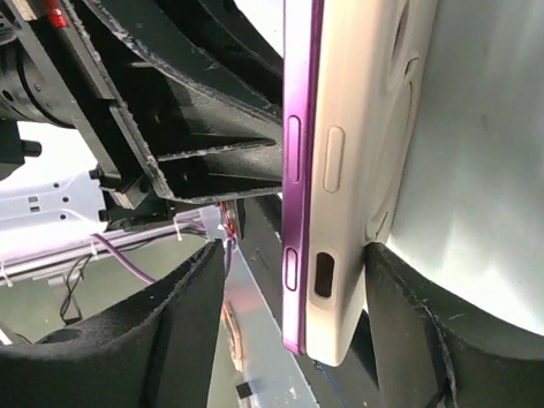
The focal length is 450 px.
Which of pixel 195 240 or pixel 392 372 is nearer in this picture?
pixel 392 372

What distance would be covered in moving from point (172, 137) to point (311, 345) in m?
0.094

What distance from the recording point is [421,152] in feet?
0.524

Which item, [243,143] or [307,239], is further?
[243,143]

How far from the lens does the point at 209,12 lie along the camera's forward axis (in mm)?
170

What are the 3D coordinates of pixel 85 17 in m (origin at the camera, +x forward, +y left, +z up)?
(0.148, 0.060, 0.061)

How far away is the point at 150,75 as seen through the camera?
16.7 cm

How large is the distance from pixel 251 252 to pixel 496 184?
1.273 ft

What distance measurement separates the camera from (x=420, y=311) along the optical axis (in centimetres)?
8.5

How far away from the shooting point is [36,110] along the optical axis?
20.6cm

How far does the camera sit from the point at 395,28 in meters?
0.096

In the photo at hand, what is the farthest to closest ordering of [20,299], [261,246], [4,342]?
1. [20,299]
2. [4,342]
3. [261,246]

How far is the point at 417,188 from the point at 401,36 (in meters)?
0.074

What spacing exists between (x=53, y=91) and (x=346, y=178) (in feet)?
0.404

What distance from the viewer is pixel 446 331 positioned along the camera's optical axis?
0.243 ft

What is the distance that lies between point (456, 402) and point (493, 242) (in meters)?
0.087

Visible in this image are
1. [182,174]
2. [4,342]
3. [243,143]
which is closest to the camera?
[243,143]

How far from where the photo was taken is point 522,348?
0.062 metres

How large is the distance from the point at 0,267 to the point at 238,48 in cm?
80.4

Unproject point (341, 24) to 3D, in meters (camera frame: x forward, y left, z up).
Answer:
(0.091, -0.014, 0.037)

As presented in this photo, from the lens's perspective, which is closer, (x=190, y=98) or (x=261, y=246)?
(x=190, y=98)

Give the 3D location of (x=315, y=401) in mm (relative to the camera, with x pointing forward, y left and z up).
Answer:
(397, -38, -174)

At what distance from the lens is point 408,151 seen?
168mm
